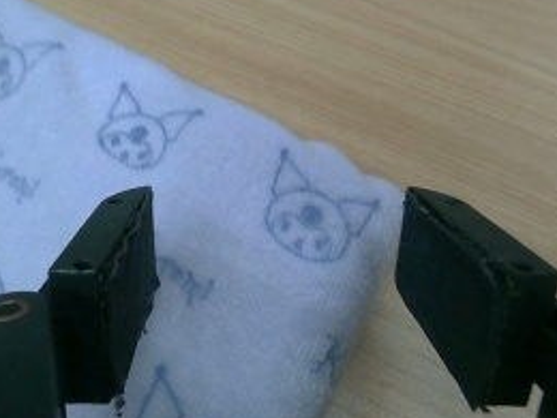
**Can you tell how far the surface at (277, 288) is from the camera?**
In this image, the depth of the surface at (277, 288) is roughly 10.7 centimetres.

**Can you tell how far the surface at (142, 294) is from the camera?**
Looking through the camera, the surface at (142, 294) is about 8.8 centimetres away.

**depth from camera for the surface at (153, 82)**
The surface at (153, 82) has a depth from the camera of 13.2 centimetres.

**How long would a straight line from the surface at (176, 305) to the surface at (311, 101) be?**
The direct distance between the surface at (176, 305) and the surface at (311, 101) works out to 9.6 centimetres.

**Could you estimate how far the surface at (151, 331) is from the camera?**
The distance from the camera to the surface at (151, 331) is 10.1 centimetres.

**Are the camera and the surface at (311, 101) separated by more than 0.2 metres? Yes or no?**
No.

